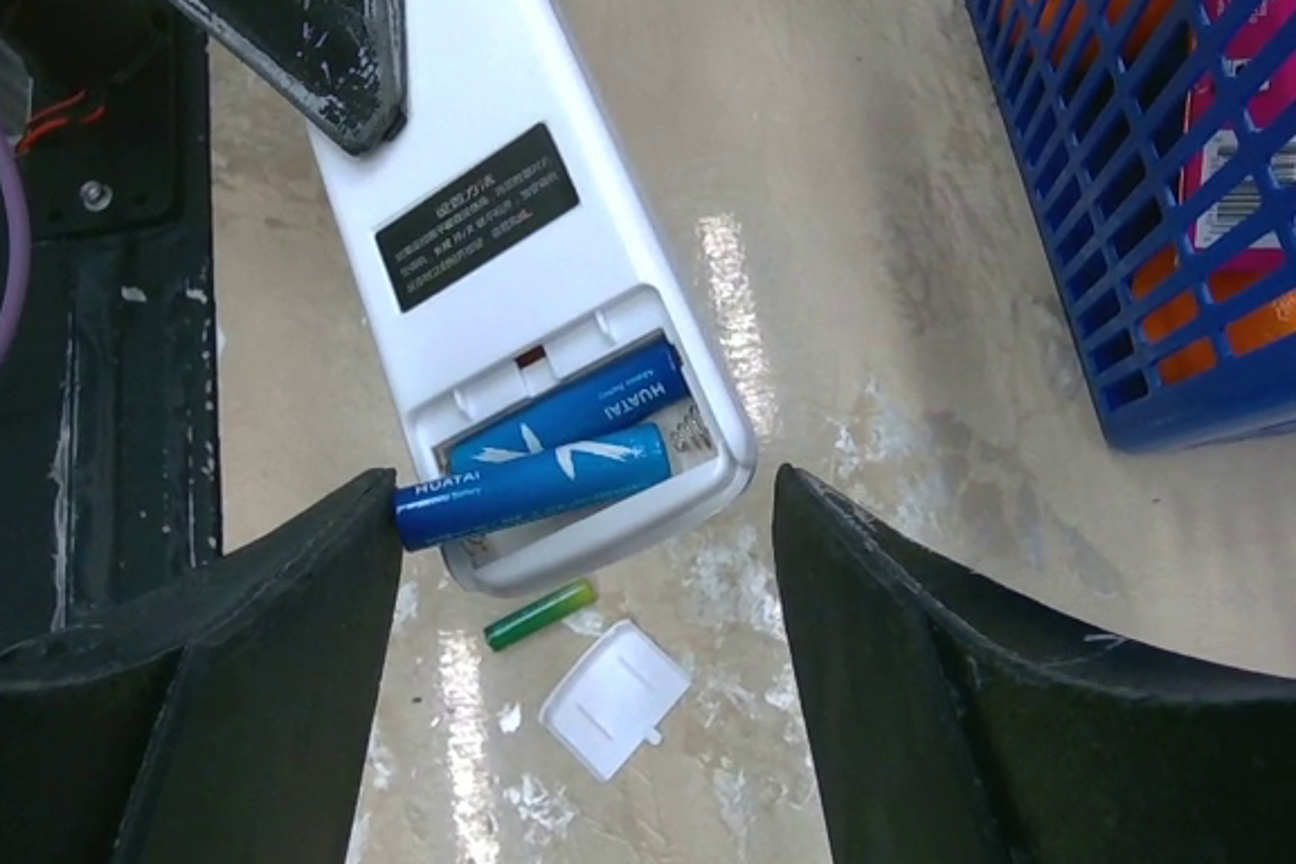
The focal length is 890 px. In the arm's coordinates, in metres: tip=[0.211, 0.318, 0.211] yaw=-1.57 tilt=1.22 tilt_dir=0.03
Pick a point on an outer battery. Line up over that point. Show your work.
Outer battery: at (534, 466)
Going straight down, the gripper lands at: (585, 486)
Offset right in the image: about -0.006 m
Offset up in the image: about 0.000 m
Image right, in the arm's axes = (cos(yaw), sin(yaw)) = (cos(-1.57), sin(-1.57)) = (0.001, -1.000)
Image up, in the arm's axes = (-sin(yaw), cos(yaw)) = (1.000, 0.001)
Move = offset right * image right + offset up * image up = -0.006 * (0.001, -1.000) + 0.000 * (1.000, 0.001) = (0.000, 0.006) m
Goal = tip + move = (0.211, 0.318) + (0.000, 0.006) = (0.211, 0.324) m
Length of the move = sqrt(0.000^2 + 0.006^2) = 0.006 m
Lined up before the move (within 0.02 m)? 0.006 < 0.02, so yes
